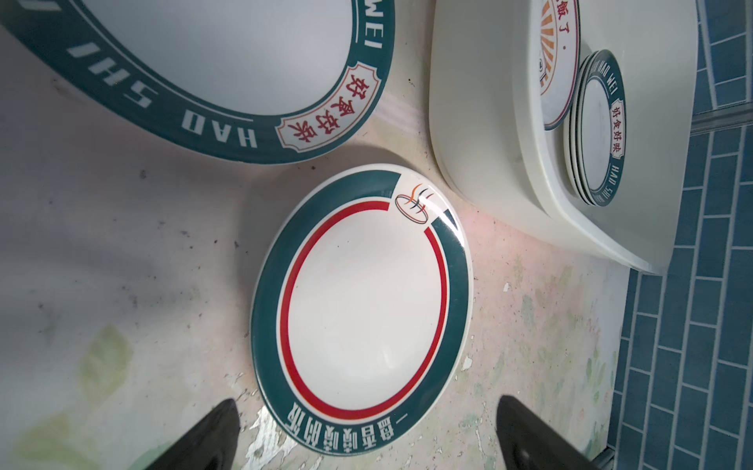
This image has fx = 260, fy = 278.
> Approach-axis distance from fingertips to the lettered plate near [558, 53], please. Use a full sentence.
The forward distance from the fingertips along the approach axis to the lettered plate near [558, 53] is 0.285 m.
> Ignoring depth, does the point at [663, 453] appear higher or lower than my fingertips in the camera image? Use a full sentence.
In the camera image, the point at [663, 453] appears lower than the fingertips.
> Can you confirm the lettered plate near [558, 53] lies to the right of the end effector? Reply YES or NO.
YES
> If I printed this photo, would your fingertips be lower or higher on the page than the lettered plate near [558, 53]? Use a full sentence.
The fingertips are lower in the photo.
